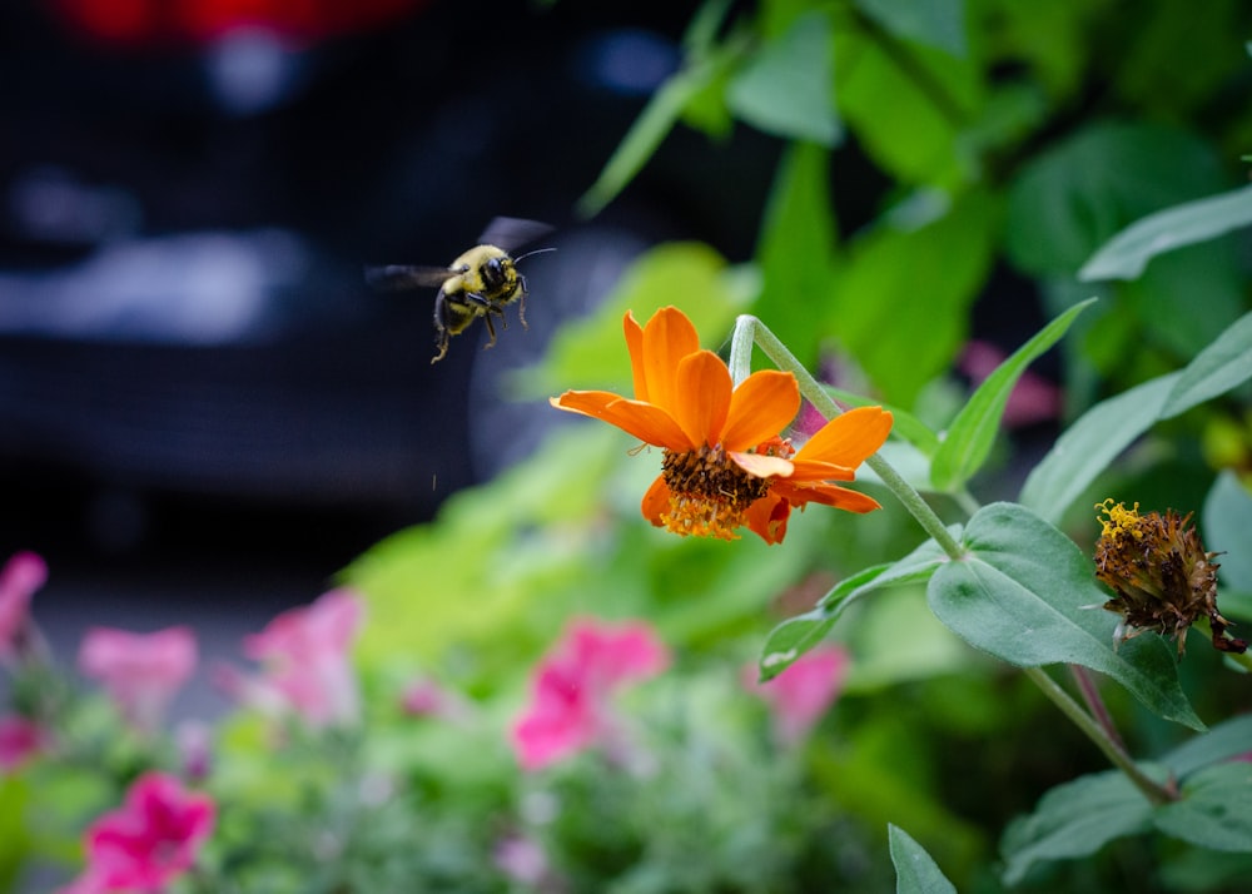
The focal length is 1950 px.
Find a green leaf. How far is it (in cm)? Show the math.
Location: (1047, 609)
Edges: (964, 544), (1202, 724)
Span in pixels = √((1202 − 964)² + (724 − 544)²) = 298 px
Physical span ≈ 4.1 cm
Distance from the camera = focal length × physical span ÷ span in pixels = 1950 × 4.1 ÷ 298 = 26.8 cm
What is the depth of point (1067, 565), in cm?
26.7
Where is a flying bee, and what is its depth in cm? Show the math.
Location: (471, 281)
Edges: (378, 288), (551, 248)
Span in pixels = √((551 − 378)² + (288 − 248)²) = 178 px
Physical span ≈ 2.9 cm
Distance from the camera = focal length × physical span ÷ span in pixels = 1950 × 2.9 ÷ 178 = 31.8 cm
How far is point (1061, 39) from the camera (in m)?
0.48
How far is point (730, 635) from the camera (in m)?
0.58
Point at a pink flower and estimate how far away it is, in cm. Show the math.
Location: (582, 689)
Edges: (518, 759), (642, 624)
Span in pixels = √((642 − 518)² + (759 − 624)²) = 183 px
Physical span ≈ 4.5 cm
Distance from the camera = focal length × physical span ÷ span in pixels = 1950 × 4.5 ÷ 183 = 48.0 cm
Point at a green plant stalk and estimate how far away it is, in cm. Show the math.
Location: (927, 521)
Edges: (739, 318), (1163, 803)
Span in pixels = √((1163 − 739)² + (803 − 318)²) = 644 px
Physical span ≈ 8.9 cm
Distance from the camera = focal length × physical span ÷ span in pixels = 1950 × 8.9 ÷ 644 = 26.9 cm
